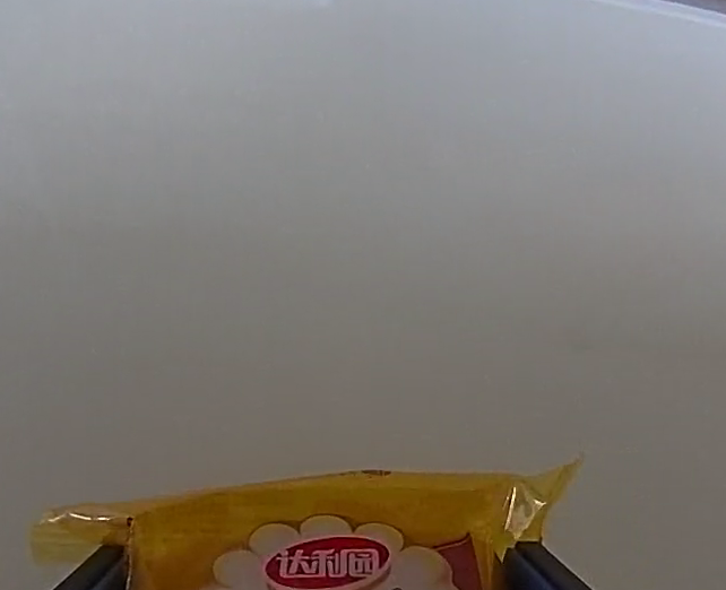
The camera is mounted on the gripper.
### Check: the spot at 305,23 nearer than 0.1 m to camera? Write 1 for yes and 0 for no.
0

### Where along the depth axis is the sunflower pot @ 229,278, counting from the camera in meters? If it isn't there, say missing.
missing

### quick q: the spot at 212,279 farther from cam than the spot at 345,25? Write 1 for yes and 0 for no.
0

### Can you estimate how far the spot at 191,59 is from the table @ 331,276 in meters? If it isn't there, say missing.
0.105

